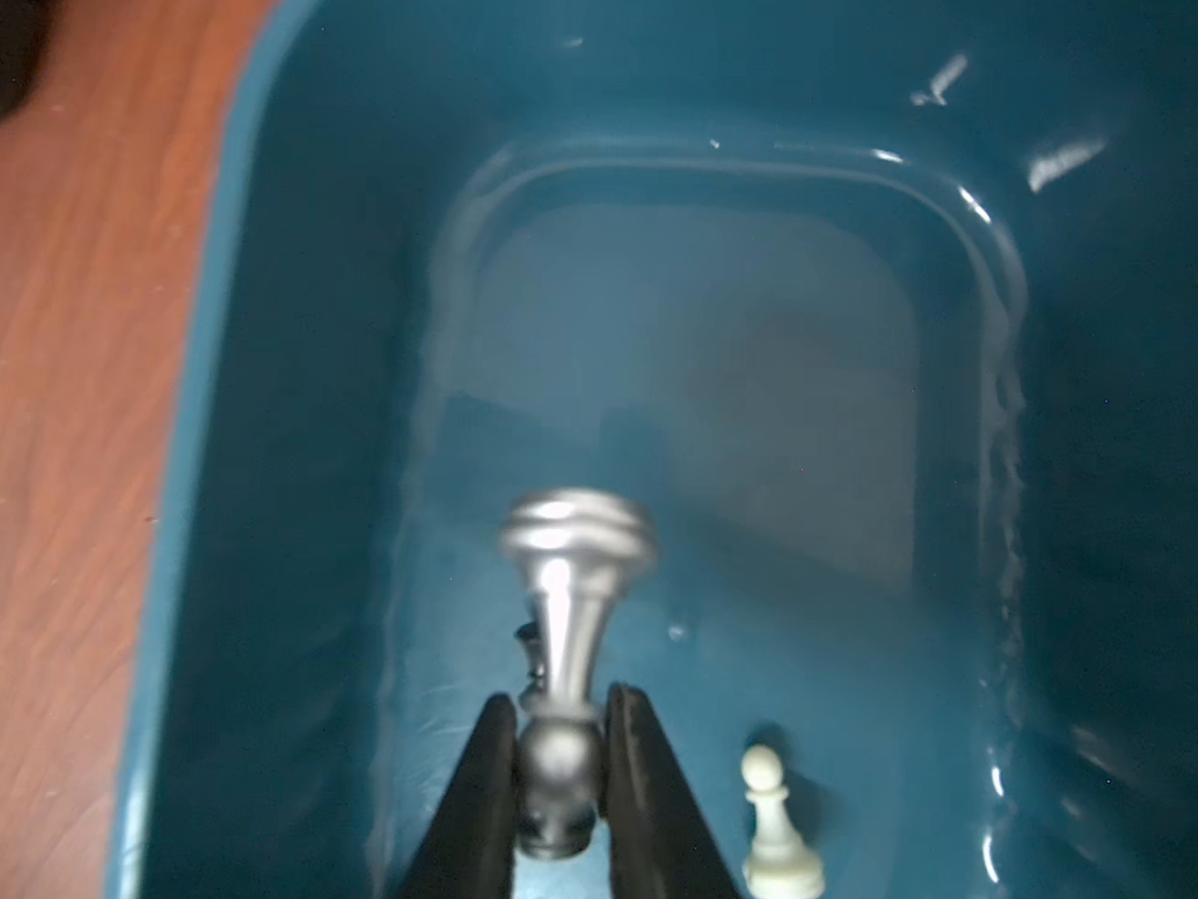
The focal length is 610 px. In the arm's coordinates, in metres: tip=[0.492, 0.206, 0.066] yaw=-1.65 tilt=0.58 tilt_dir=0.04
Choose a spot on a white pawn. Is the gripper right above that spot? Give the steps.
White pawn: at (785, 872)
Spot straight below the gripper: (580, 734)
Gap right in the picture ≈ 0.039 m
Gap up in the picture ≈ -0.039 m
Picture right, in the arm's axes = (cos(yaw), sin(yaw)) = (cos(-1.65), sin(-1.65)) = (-0.079, -0.997)
Picture up, in the arm's axes = (-sin(yaw), cos(yaw)) = (0.997, -0.079)
Move = gap right * picture right + gap up * picture up = 0.039 * (-0.079, -0.997) + (-0.039) * (0.997, -0.079) = (-0.042, -0.036) m
New position = tip + move = (0.492, 0.206) + (-0.042, -0.036) = (0.450, 0.170) m
Distance to move = sqrt((-0.042)^2 + (-0.036)^2) = 0.055 m
Lined up (within 0.02 m)? 0.055 >= 0.02, so no
